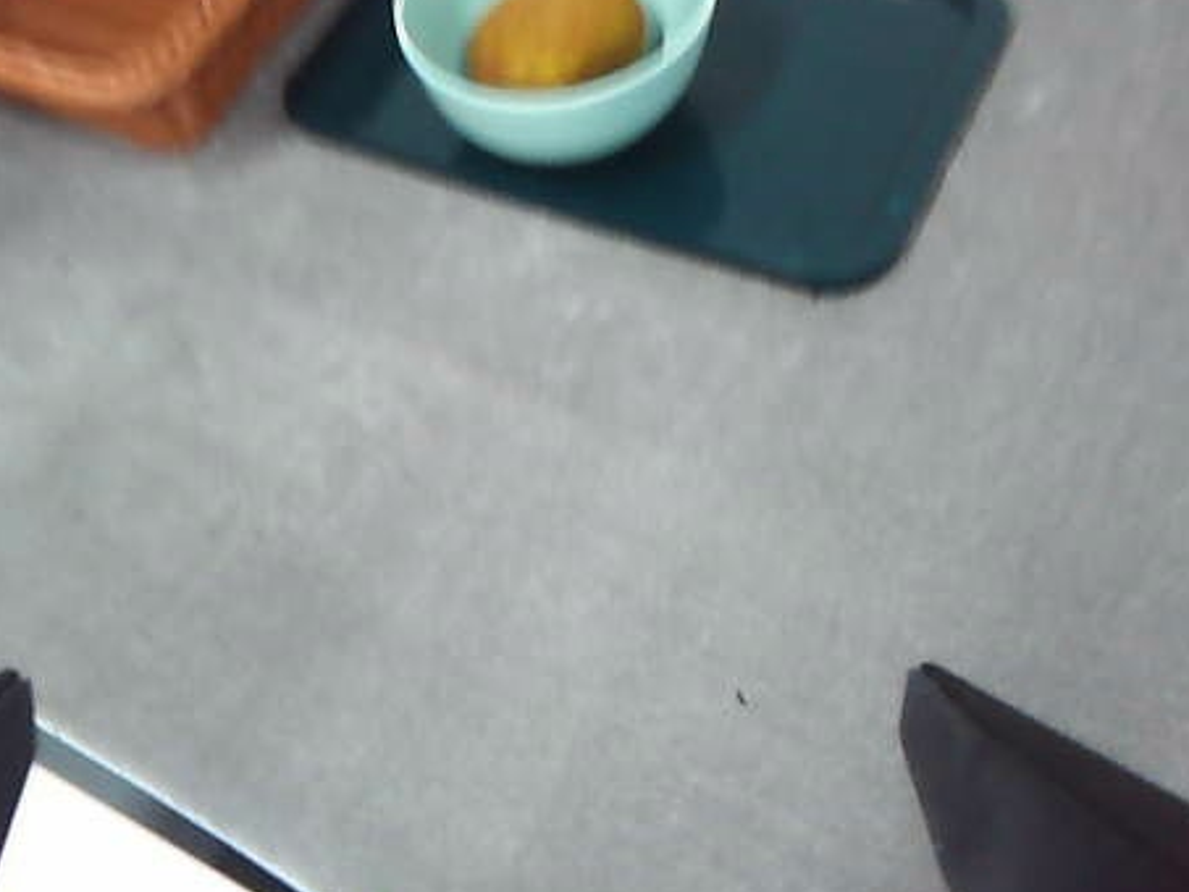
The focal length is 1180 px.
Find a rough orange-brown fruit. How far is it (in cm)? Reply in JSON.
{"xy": [557, 27], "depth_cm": 43.9}
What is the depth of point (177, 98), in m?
0.47
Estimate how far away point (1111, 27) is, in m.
0.46
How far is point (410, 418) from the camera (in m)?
0.42
